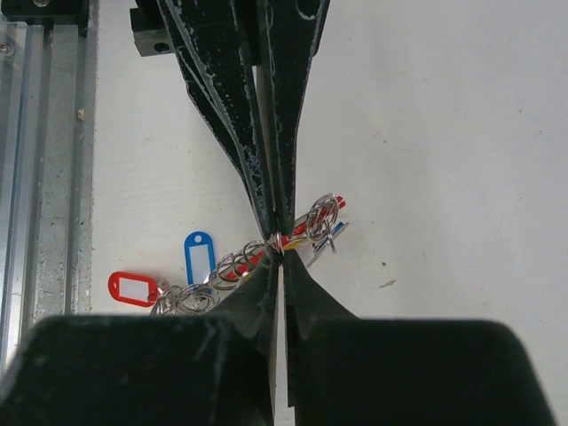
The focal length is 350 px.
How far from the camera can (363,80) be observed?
1.078ft

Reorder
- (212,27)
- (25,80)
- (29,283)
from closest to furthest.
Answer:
(212,27) → (29,283) → (25,80)

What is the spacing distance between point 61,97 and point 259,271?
28.9cm

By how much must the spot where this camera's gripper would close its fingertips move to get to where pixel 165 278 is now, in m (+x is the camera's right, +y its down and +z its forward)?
(-0.091, 0.031, 0.117)

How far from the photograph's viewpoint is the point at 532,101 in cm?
34.1

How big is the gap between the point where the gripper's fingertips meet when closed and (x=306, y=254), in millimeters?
133

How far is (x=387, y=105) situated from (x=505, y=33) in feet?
0.544

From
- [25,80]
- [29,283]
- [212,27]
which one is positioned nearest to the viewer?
[212,27]

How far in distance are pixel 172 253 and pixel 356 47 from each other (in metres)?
0.260

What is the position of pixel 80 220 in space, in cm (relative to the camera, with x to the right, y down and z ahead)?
(-16.4, 0.4, 27.4)

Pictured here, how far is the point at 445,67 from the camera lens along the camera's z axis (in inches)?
13.45

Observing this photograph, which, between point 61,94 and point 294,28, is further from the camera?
point 61,94

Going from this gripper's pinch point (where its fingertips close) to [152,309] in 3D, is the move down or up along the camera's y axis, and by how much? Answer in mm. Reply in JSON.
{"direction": "down", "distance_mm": 53}

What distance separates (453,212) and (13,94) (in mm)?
395

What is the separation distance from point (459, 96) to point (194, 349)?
1.226 ft

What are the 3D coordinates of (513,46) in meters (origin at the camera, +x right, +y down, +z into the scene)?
(0.238, -0.176, 0.356)

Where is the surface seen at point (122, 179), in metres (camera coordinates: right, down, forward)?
(-0.134, -0.029, 0.283)

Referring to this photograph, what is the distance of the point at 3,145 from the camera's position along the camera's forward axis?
11.12 inches

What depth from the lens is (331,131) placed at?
312 mm

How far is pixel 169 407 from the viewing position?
29 millimetres

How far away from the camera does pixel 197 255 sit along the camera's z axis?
0.891 feet

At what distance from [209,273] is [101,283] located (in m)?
0.081

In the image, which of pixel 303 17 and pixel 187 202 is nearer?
pixel 303 17

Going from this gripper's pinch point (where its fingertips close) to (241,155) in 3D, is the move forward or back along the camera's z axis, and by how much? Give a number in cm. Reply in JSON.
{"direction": "back", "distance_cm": 3.5}

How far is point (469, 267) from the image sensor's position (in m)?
0.292

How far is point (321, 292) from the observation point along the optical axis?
0.316ft
